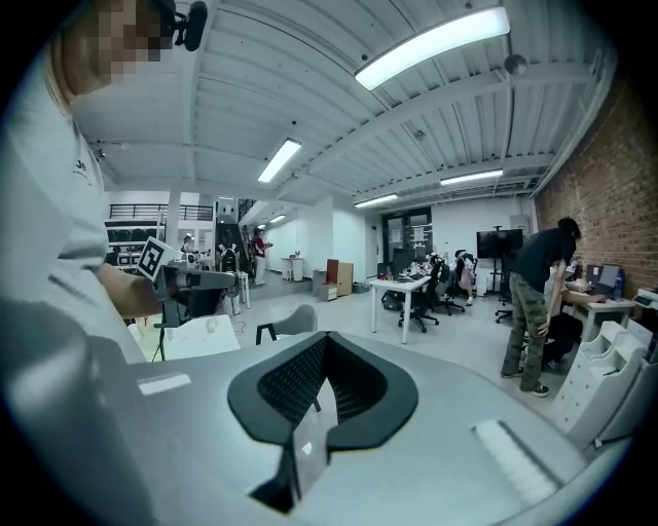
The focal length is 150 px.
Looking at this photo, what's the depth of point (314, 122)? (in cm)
168.6
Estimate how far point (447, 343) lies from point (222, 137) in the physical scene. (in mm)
4252
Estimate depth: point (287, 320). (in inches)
45.8
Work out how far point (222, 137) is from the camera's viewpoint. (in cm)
168.0
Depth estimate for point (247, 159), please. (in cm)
238.7
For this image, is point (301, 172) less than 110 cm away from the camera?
nope
